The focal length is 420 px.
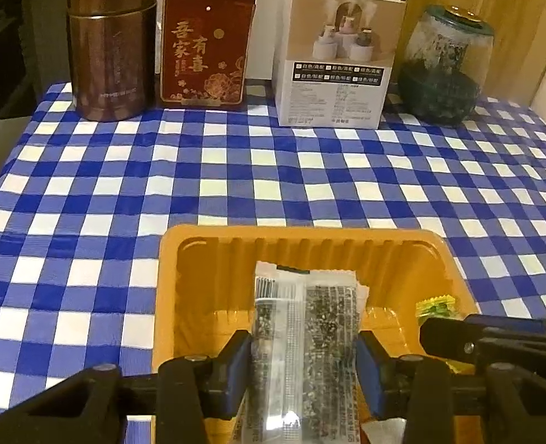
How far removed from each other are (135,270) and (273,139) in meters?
0.241

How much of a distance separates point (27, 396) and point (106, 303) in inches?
3.87

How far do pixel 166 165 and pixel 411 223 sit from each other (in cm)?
26.6

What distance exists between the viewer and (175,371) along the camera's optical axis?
93 mm

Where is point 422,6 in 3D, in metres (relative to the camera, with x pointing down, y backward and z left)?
(-0.334, -0.550, -0.222)

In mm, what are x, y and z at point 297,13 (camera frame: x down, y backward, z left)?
(-231, -420, -24)

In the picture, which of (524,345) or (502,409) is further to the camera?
(524,345)

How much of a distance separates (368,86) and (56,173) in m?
0.379

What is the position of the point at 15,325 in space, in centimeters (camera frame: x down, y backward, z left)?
(7.8, -27.4, 20.3)

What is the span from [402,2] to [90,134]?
1.301 feet

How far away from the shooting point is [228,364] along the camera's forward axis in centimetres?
10.7

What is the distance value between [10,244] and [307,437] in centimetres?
32.9

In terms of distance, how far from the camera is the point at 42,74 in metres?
0.623

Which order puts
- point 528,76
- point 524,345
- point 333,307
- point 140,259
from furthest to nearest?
point 528,76 > point 140,259 > point 333,307 > point 524,345

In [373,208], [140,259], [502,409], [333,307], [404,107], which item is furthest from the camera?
[404,107]

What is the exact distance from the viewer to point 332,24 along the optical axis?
0.430 m

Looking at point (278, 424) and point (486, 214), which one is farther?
point (486, 214)

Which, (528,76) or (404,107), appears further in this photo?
(528,76)

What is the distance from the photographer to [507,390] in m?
0.073

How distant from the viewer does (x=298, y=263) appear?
0.302 m

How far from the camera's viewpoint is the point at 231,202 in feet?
1.337

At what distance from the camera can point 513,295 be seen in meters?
0.352

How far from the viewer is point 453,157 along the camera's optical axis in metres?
0.515
